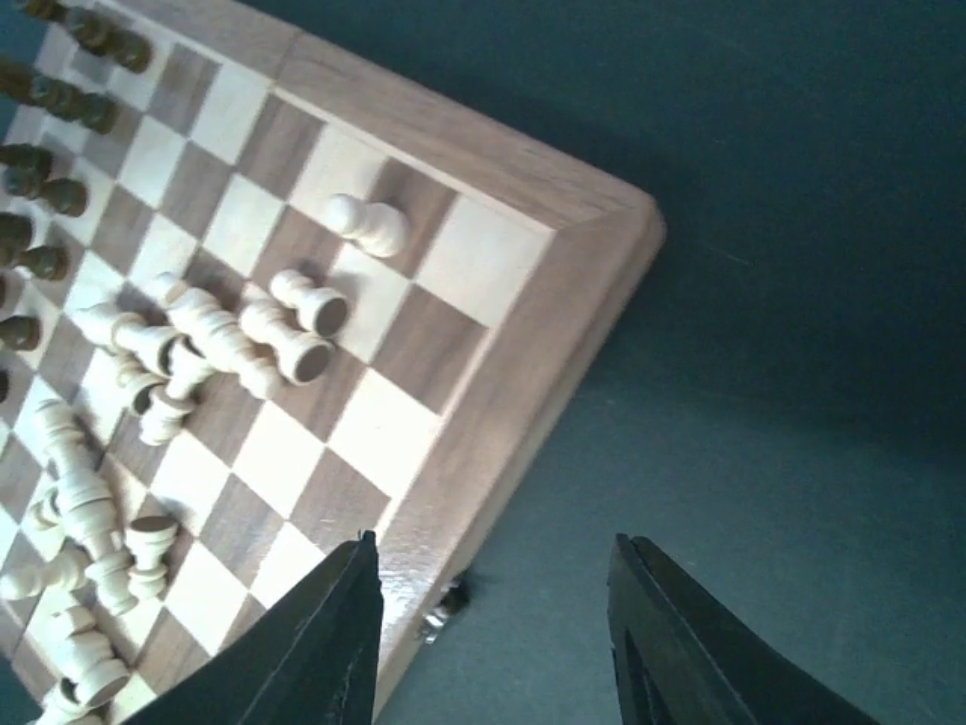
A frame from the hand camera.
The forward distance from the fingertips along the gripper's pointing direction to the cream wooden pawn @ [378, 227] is 0.102 m.
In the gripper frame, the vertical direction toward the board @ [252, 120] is up.
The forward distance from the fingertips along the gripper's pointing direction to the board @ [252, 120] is 0.157 m.
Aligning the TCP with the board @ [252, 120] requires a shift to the left.
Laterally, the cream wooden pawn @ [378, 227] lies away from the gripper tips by 0.034 m left.
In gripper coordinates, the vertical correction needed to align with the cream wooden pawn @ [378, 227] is 0.032 m up.
